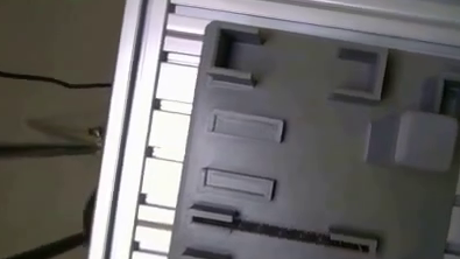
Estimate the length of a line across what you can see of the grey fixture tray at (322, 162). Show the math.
True size ≈ 21.6 cm
Edges: (187, 147), (455, 191)
Size in pixels = √((455 − 187)² + (191 − 147)²) = 272 px
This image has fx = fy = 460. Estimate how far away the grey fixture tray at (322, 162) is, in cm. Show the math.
Depth = focal length × true size / size in pixels = 460 × 21.6 / 272 = 36.5 cm
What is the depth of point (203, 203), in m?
0.37
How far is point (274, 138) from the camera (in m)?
0.36
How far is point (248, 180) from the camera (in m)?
0.36
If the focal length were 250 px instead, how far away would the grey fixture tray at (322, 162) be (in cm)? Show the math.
Depth = focal length × true size / size in pixels = 250 × 21.6 / 272 = 19.9 cm
